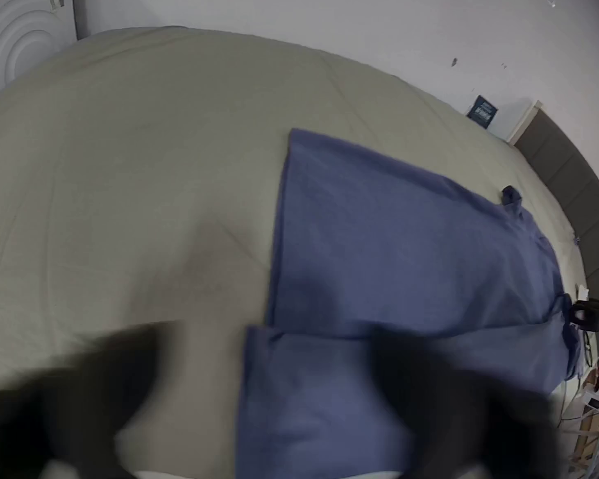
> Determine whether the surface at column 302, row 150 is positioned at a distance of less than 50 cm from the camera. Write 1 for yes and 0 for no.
1
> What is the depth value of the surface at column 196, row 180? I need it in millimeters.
180 mm
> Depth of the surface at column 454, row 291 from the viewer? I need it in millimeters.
205 mm
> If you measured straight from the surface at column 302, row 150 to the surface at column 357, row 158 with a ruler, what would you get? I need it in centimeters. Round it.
7 cm
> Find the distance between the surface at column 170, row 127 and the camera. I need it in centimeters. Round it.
20 cm
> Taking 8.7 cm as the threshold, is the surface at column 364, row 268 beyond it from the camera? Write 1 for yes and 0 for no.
1
